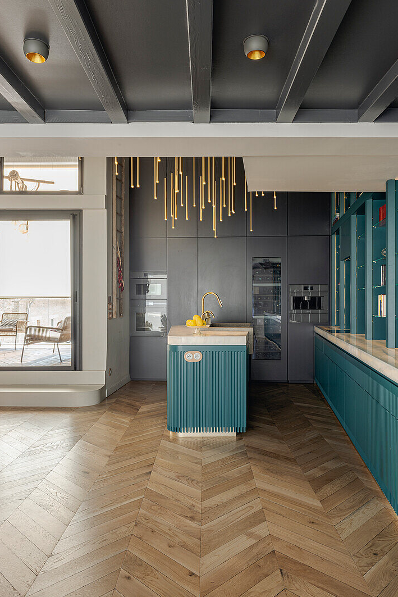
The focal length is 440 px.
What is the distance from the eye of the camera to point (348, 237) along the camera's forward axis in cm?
588

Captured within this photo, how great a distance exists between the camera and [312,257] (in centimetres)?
708

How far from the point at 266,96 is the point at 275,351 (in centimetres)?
498

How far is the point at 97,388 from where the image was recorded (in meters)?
5.92

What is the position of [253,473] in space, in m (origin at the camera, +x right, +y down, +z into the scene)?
(0.44, 1.41, 3.51)

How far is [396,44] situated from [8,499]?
371 cm

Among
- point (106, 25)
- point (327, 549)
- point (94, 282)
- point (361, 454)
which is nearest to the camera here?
point (106, 25)

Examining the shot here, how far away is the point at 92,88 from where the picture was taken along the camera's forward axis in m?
2.66

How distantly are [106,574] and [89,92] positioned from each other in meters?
2.74

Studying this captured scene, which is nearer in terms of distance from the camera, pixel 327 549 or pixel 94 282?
pixel 327 549

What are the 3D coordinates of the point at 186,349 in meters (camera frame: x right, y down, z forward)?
(-0.12, 0.50, 4.34)

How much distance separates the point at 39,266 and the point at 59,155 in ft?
10.0

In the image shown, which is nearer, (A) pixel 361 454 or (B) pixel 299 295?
(A) pixel 361 454

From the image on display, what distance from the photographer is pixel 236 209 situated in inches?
284

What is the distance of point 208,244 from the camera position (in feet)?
23.7

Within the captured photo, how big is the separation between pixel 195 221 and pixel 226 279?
110 cm

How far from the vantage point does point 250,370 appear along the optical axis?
5723 mm

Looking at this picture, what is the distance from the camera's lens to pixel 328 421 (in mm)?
4970

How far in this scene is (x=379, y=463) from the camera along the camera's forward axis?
3.18 m

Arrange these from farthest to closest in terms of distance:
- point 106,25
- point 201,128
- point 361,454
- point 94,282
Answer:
point 94,282
point 361,454
point 201,128
point 106,25

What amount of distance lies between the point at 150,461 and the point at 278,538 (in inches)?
59.2

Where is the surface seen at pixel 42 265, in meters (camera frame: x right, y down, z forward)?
(-2.23, -0.46, 6.20)

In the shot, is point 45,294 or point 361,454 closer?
point 361,454
